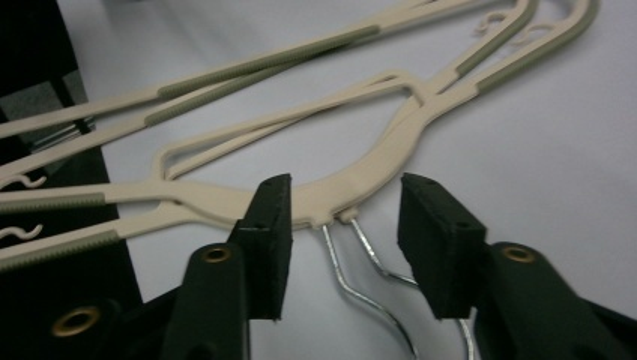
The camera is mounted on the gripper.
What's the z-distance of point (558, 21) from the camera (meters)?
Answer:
0.208
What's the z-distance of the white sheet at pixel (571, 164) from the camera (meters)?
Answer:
0.150
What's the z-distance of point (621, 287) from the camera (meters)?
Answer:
0.119
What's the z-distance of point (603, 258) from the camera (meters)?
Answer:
0.125
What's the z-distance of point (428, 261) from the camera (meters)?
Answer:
0.081
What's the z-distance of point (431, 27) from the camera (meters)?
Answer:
0.221
